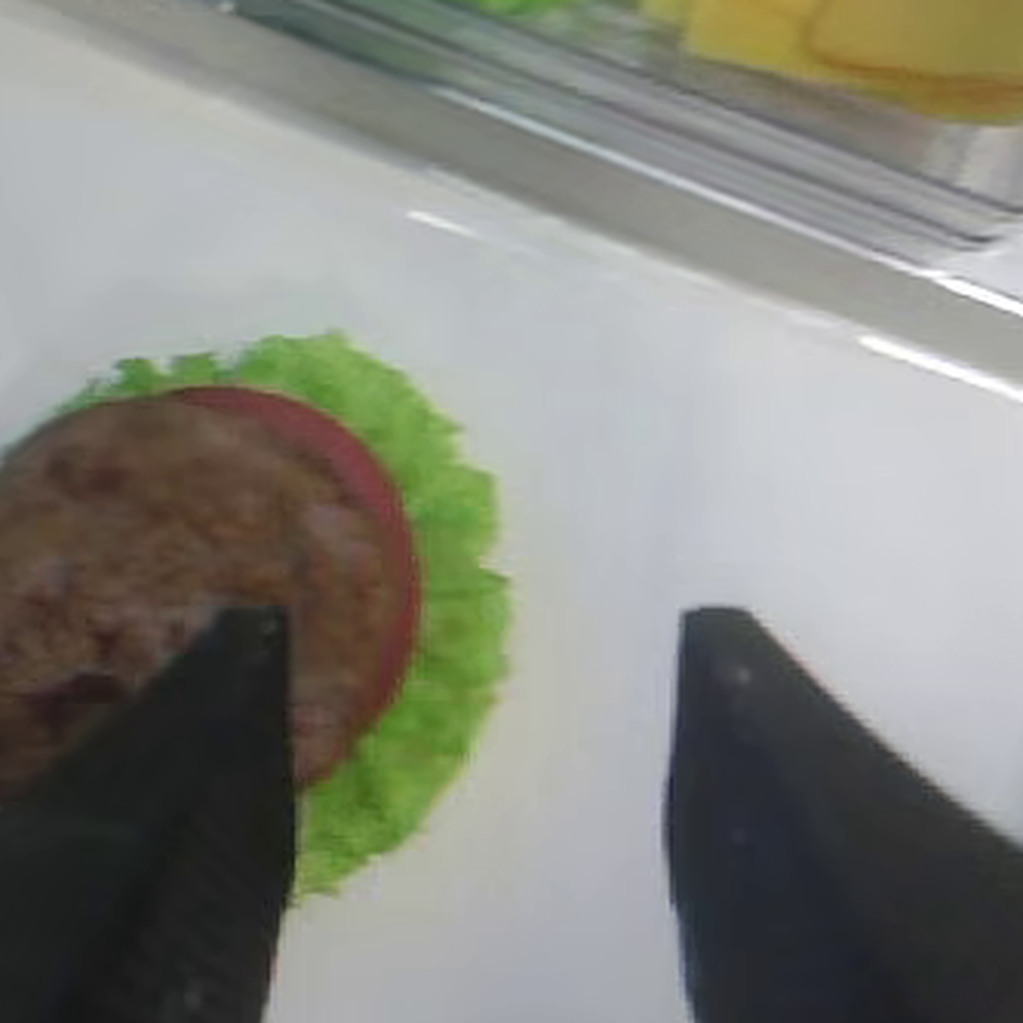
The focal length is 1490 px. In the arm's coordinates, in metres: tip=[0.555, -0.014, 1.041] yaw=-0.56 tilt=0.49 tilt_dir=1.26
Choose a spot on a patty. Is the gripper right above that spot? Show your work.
Patty: pixel (142, 517)
Going straight down, the gripper lands at: (599, 649)
Offset right in the picture ≈ -0.090 m
Offset up in the picture ≈ 0.027 m
Picture right, in the arm's axes = (cos(yaw), sin(yaw)) = (cos(-0.56), sin(-0.56)) = (0.847, -0.531)
Picture up, in the arm's axes = (-sin(yaw), cos(yaw)) = (0.531, 0.847)
Move = offset right × picture right + offset up × picture up = -0.090 × (0.847, -0.531) + 0.027 × (0.531, 0.847) = (-0.062, 0.071) m
Goal = tip + move = (0.555, -0.014) + (-0.062, 0.071) = (0.493, 0.057) m
Length of the move = √((-0.062)² + 0.071²) = 0.094 m
Lined up (within 0.02 m)? 0.094 ≥ 0.02, so no
